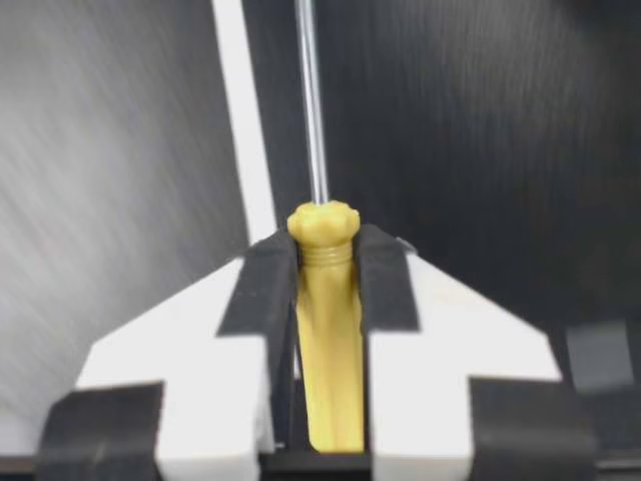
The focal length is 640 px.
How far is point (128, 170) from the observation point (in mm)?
229

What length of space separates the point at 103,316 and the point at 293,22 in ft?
0.410

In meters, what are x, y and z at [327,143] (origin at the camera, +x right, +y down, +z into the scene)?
(0.003, -0.037, 0.224)

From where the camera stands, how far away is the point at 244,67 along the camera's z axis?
227 mm

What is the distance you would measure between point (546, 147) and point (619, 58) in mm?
39

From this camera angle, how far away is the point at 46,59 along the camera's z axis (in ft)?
0.763

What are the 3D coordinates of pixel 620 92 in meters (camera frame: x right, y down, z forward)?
(0.104, -0.054, 0.218)

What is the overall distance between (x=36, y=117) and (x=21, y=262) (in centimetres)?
5.3

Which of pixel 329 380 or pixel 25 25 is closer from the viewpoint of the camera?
pixel 329 380

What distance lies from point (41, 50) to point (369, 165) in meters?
0.127

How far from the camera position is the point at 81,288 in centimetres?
22.9

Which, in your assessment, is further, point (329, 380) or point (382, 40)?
point (382, 40)

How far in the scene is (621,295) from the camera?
0.216m

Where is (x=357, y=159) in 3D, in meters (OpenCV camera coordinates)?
(0.014, -0.032, 0.223)

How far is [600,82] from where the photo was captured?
21.8 cm

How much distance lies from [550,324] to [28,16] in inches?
8.54

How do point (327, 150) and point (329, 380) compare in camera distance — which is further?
point (327, 150)

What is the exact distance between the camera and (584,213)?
21.8 cm

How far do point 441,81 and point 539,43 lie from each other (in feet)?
0.118

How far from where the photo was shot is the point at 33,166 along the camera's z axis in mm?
232

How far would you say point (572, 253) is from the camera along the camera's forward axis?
218mm
